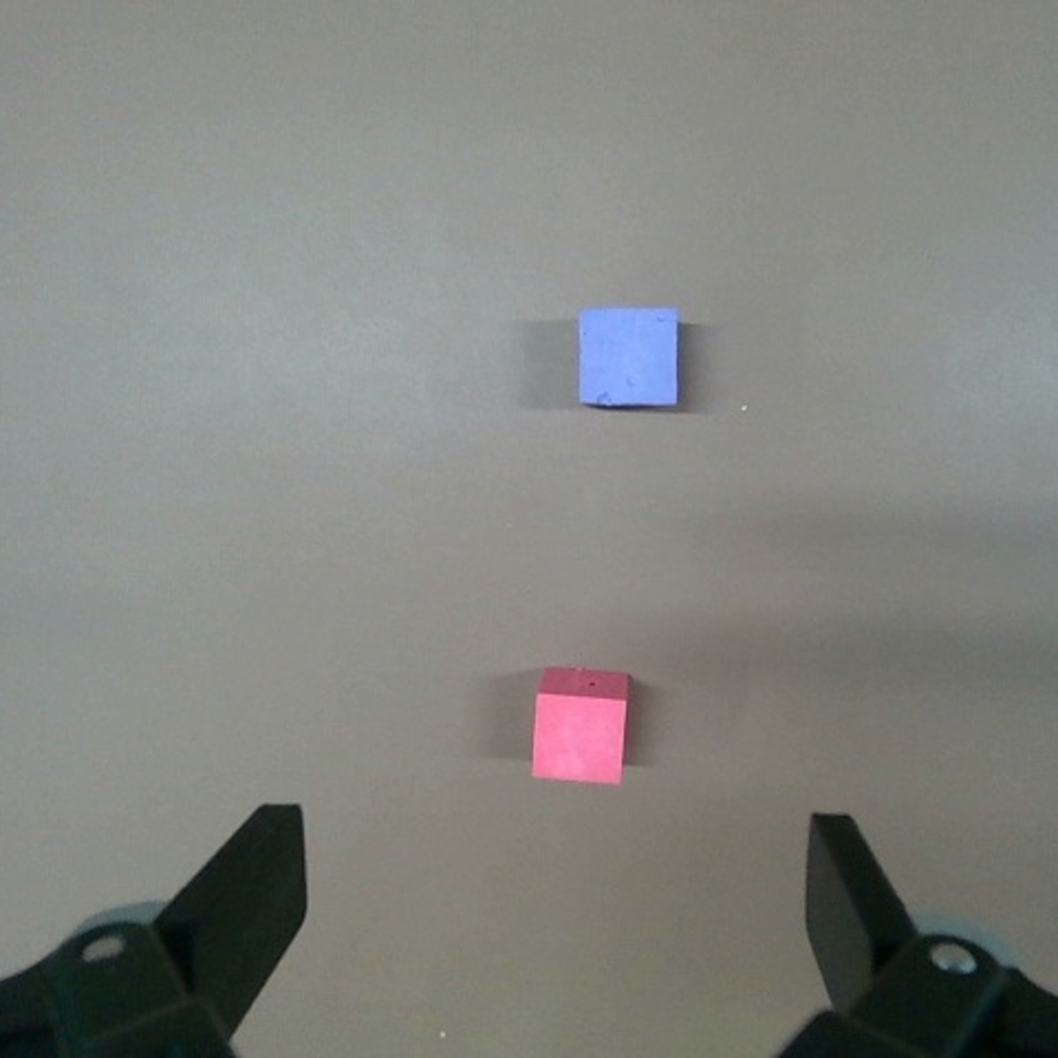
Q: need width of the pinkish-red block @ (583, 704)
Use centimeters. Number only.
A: 5.8
